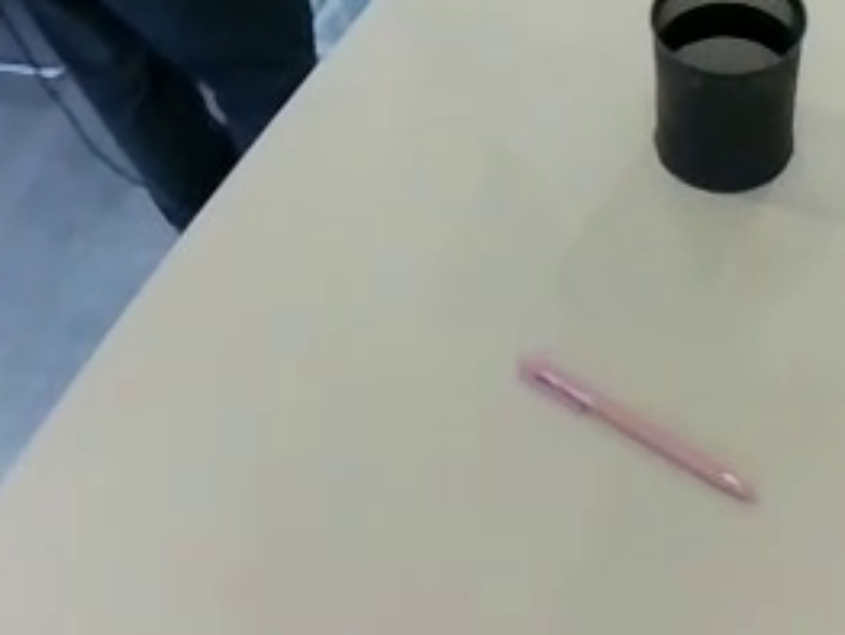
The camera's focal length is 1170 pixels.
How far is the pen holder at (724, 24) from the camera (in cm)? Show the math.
Physical span ≈ 7.5 cm
Edges: (656, 78), (798, 78)
Apparent span = 798 − 656 = 142 px
Depth = focal length × physical span ÷ apparent span = 1170 × 7.5 ÷ 142 = 61.8 cm
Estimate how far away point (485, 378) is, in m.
0.618
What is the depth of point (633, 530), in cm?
56.6
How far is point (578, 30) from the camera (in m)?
0.729
